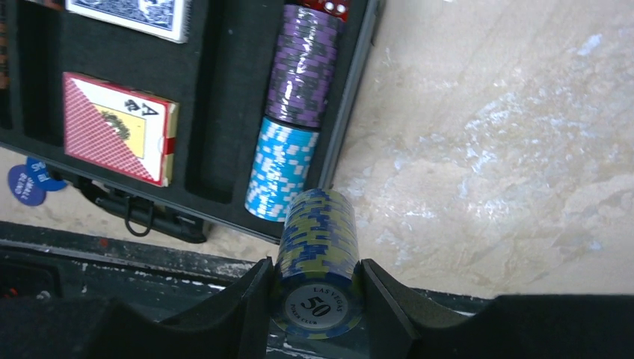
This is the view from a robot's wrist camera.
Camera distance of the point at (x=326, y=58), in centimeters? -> 19.8 cm.
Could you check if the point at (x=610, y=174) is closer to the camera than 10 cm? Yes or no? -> No.
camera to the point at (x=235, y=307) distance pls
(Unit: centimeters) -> 8.2 cm.
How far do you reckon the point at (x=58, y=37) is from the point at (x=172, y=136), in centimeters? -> 14.2 cm.
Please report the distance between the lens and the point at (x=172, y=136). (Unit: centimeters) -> 24.0 cm.
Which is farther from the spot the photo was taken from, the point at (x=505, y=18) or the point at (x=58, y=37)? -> The point at (x=58, y=37).
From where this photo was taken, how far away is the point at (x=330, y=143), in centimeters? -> 22.1 cm.
